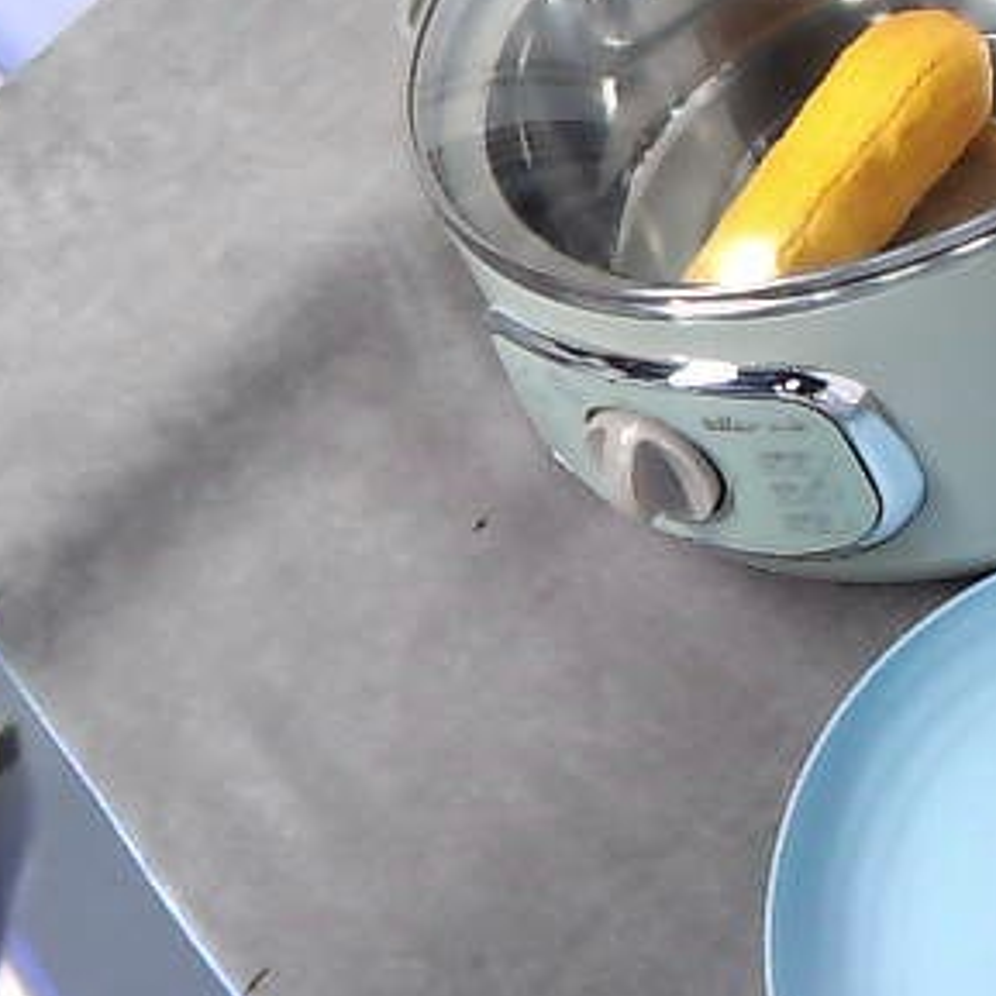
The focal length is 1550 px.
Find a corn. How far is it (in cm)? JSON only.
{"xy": [894, 112], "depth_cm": 43.3}
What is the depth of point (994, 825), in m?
0.38
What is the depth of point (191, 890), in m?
0.48
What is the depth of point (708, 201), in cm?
48.8
